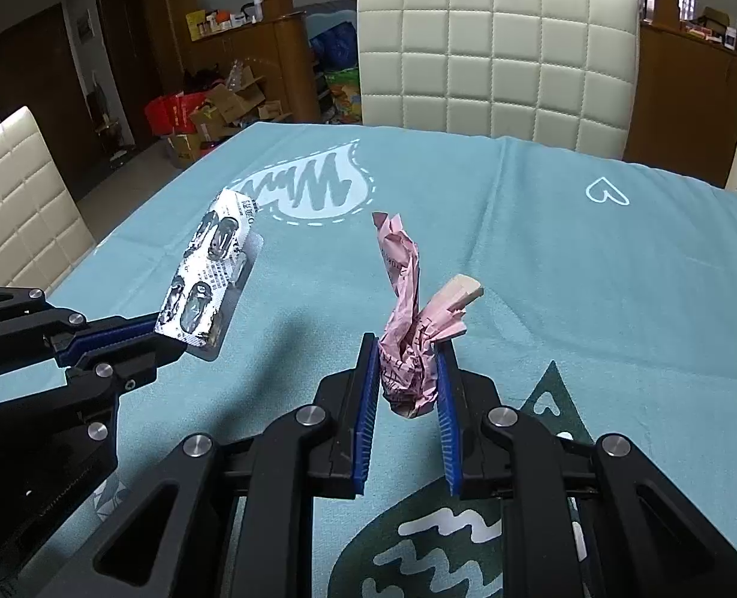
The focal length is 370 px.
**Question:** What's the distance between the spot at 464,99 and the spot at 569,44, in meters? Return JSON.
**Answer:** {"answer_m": 0.170}

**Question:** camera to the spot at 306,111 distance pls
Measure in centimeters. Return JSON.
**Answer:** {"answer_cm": 207.9}

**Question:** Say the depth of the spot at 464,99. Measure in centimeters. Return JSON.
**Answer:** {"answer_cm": 44.6}

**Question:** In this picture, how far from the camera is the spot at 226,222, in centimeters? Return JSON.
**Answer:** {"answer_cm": 15.9}

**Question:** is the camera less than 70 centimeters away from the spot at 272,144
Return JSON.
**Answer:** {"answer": true}

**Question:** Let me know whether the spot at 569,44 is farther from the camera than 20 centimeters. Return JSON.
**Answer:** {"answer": true}

